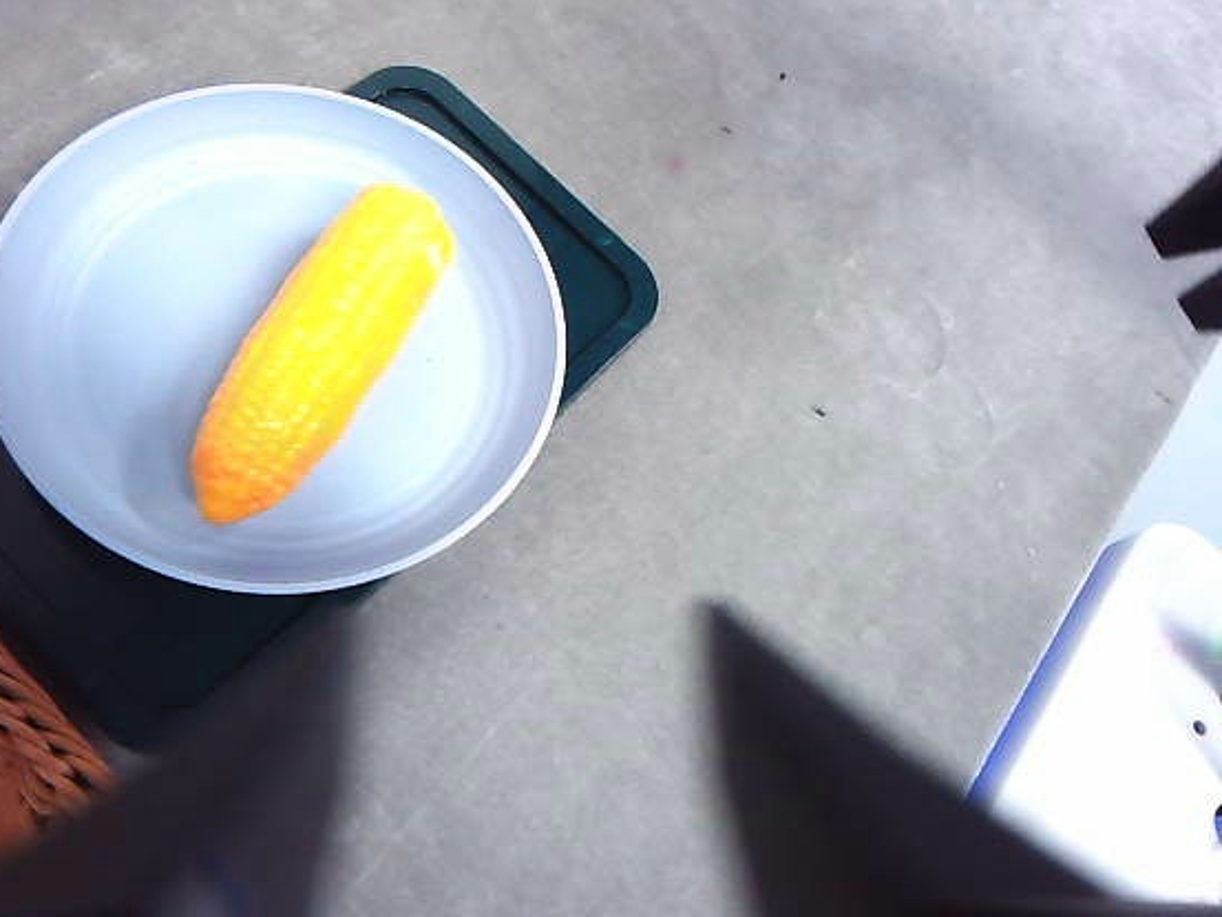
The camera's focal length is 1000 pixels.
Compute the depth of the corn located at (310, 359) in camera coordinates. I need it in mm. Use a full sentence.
The estimated depth of the corn located at (310, 359) from the camera is 337 mm.
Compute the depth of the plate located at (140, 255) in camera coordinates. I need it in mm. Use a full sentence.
The estimated depth of the plate located at (140, 255) from the camera is 377 mm.
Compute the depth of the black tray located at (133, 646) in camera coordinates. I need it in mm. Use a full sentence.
The estimated depth of the black tray located at (133, 646) from the camera is 325 mm.
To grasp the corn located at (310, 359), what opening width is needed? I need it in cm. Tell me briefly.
Width-wise, the corn located at (310, 359) comes in at 4.4 cm.
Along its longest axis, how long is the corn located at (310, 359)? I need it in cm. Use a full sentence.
The estimated length of the corn located at (310, 359) is 14.2 cm.
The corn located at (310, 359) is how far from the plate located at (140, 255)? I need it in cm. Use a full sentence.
As the crow flies, the plate located at (140, 255) to the corn located at (310, 359) is 9.2 cm.
